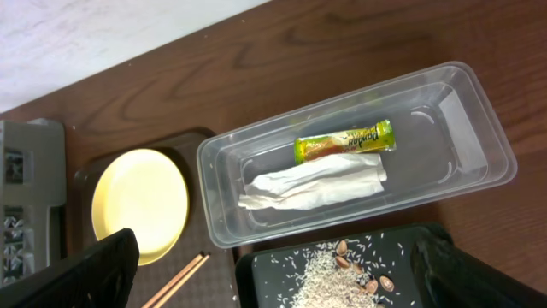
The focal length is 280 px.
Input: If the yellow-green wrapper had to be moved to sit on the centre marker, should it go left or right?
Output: left
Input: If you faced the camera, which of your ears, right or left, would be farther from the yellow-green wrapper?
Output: right
